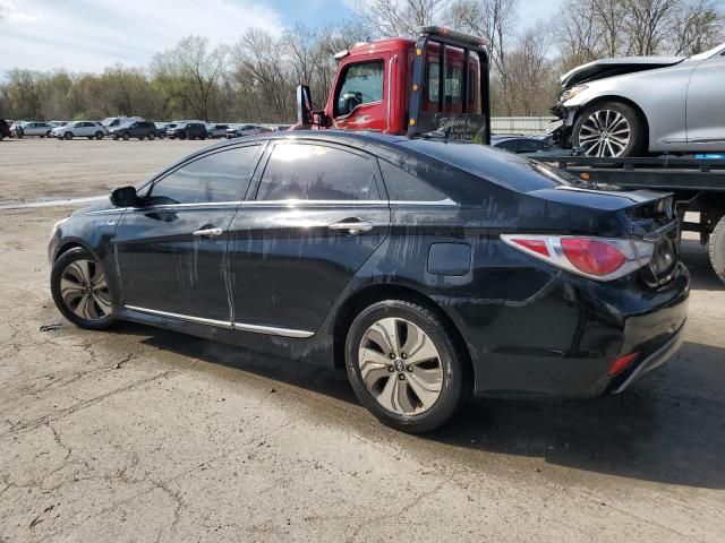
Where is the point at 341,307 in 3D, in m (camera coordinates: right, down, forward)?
(-0.12, 0.20, 3.32)

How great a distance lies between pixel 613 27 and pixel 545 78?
6871 millimetres

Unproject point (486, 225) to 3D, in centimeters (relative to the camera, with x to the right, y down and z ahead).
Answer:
(62, -23, 289)

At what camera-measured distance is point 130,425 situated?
11.0 feet

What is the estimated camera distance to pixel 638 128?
6.61 m

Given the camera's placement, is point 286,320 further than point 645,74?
No

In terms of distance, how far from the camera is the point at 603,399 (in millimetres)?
3576

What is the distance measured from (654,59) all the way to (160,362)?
6.23 m

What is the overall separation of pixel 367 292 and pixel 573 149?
4.96 m

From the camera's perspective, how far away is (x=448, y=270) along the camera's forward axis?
2.94 metres

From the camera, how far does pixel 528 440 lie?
3.13 meters

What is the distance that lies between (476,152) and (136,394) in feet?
8.67

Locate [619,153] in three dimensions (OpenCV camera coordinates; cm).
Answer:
(301, -139, 684)

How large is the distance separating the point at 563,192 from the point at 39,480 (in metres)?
3.00

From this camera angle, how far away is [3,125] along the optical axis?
158 feet

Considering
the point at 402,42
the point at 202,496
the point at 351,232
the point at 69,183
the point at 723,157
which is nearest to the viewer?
the point at 202,496

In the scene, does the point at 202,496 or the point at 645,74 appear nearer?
the point at 202,496

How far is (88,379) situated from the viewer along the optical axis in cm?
397

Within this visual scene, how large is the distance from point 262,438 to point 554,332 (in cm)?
165

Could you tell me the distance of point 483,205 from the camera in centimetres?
294

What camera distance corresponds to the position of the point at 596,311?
2.66m

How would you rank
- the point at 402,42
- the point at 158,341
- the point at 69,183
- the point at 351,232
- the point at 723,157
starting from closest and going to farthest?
1. the point at 351,232
2. the point at 158,341
3. the point at 723,157
4. the point at 402,42
5. the point at 69,183

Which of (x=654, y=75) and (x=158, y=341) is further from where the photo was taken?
(x=654, y=75)
